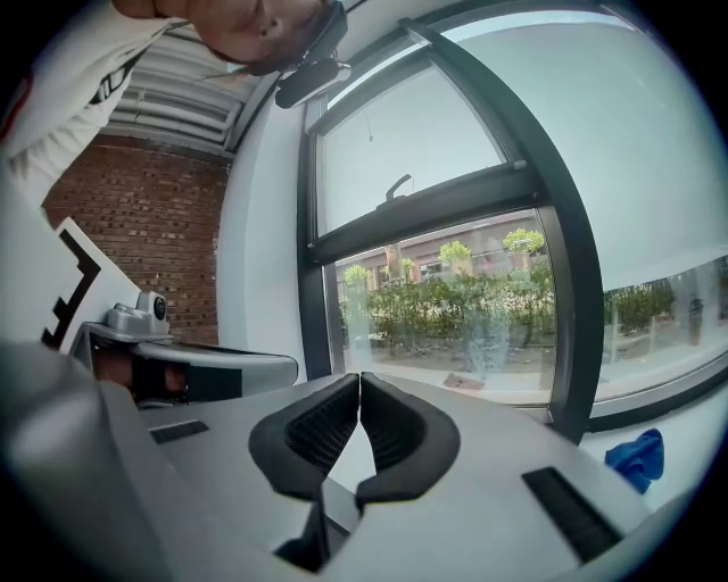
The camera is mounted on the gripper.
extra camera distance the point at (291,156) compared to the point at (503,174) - 18.5 in
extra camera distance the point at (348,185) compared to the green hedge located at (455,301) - 8.2 in
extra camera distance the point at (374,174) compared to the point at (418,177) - 4.3 in
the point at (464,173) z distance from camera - 16.0 in
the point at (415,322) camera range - 22.4 in
